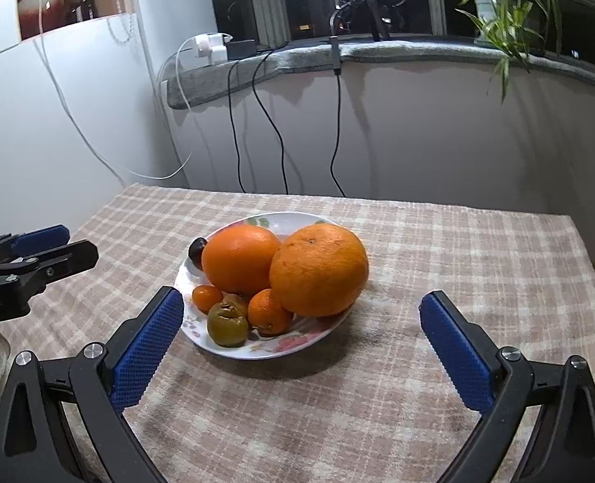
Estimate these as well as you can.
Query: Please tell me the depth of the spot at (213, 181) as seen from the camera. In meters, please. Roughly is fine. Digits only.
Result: 0.70
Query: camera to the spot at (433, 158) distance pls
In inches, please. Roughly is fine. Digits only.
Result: 18
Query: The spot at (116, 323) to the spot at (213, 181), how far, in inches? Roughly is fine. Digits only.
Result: 20
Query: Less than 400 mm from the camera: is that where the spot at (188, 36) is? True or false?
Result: false
